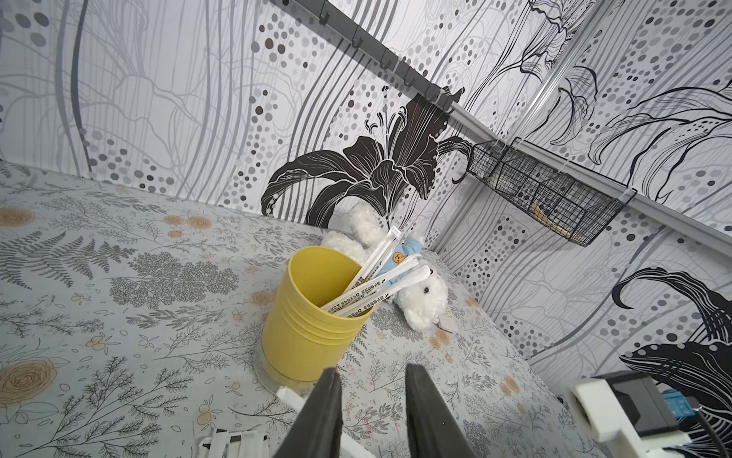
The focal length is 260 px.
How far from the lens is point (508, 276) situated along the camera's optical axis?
0.827m

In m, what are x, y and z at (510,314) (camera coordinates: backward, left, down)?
(-0.806, -0.435, 0.245)

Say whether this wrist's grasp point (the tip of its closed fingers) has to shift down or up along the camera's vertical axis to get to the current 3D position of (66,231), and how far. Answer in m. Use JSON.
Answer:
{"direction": "up", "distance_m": 0.050}

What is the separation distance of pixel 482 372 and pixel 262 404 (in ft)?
1.512

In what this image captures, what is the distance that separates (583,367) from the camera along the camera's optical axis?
65.5 cm

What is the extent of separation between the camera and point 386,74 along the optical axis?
601mm

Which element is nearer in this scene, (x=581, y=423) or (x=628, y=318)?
(x=581, y=423)

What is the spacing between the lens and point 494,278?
2.819ft

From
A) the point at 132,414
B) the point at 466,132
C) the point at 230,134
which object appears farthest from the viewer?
the point at 466,132

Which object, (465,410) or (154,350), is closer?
(154,350)

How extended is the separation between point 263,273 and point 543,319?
757 millimetres

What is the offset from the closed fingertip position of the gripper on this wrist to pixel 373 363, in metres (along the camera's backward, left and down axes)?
(-0.346, -0.005, 0.163)

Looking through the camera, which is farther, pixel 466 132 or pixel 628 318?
pixel 466 132

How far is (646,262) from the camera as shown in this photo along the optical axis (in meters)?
0.602

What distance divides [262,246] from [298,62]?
1.170ft

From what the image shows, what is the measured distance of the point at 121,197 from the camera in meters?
0.457

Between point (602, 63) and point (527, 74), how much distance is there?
18.9 cm

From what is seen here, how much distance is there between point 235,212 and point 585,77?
40.53 inches

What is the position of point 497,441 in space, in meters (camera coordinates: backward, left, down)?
(-0.439, -0.215, 0.337)

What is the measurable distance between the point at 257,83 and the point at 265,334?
0.447 meters

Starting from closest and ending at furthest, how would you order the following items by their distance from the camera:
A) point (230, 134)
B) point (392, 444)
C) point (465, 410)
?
point (392, 444) → point (465, 410) → point (230, 134)

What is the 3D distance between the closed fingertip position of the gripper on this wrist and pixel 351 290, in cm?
23.6

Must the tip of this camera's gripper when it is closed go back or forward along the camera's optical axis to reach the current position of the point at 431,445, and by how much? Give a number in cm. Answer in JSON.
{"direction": "back", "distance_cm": 3.3}

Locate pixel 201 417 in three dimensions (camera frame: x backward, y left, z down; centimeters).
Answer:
(-27.7, 18.2, 18.8)

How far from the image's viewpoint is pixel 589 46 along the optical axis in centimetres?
76.7

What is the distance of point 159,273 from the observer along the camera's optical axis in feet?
1.250

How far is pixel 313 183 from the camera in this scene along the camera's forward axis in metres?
0.675
